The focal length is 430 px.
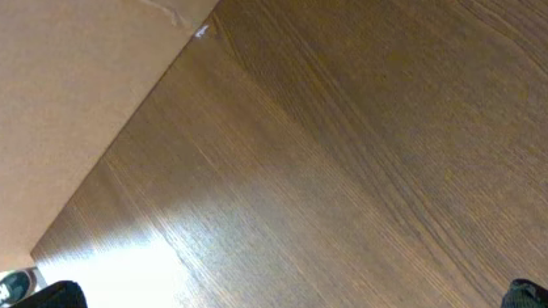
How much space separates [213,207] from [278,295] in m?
0.12

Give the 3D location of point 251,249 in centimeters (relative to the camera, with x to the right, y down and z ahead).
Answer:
(-2.3, 9.8, 43.9)

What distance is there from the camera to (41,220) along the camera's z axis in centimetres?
55.0

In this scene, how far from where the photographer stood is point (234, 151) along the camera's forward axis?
453 mm

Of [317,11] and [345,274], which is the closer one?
[345,274]

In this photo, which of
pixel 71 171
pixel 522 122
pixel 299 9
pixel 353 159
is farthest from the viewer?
pixel 71 171

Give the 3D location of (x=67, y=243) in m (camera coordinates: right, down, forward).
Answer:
(-0.263, 0.114, 0.559)

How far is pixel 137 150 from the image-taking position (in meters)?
0.51

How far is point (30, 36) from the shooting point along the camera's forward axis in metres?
0.36

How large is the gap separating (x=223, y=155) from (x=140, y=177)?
11.6cm

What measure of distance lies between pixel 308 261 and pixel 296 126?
132 mm

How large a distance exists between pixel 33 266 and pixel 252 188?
35.7 centimetres

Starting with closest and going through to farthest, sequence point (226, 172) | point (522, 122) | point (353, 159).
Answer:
point (522, 122) → point (353, 159) → point (226, 172)

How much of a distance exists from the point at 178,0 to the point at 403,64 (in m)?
0.23

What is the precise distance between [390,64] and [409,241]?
0.16m

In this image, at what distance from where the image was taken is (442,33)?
366 mm

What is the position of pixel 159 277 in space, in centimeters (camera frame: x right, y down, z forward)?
(-12.9, 13.9, 49.1)

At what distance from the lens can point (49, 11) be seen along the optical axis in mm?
353

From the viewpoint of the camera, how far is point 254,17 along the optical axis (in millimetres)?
451

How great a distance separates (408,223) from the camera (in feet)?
1.22

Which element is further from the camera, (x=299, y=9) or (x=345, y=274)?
(x=299, y=9)

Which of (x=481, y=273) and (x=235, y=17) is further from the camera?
(x=235, y=17)

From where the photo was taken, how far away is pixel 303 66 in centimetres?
42.3
